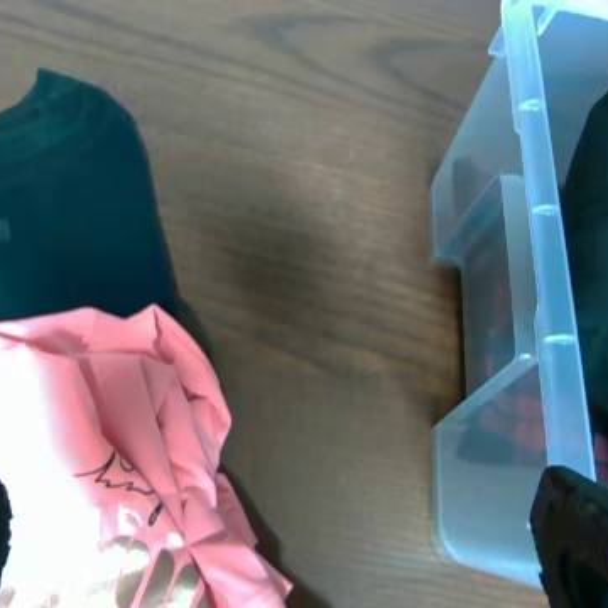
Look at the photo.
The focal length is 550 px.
To bring the fingertips to the container at (568, 41), the gripper must move 140 mm to the right, 71 mm up and 202 mm forward.
With respect to the fingers, the unpacked pink garment at (88, 412) is located on the left.
The TCP must translate sideways to align with the dark teal garment at (24, 237), by 118 mm to the left.
The axial distance from the jaws to the dark teal garment at (24, 237) is 192 mm.
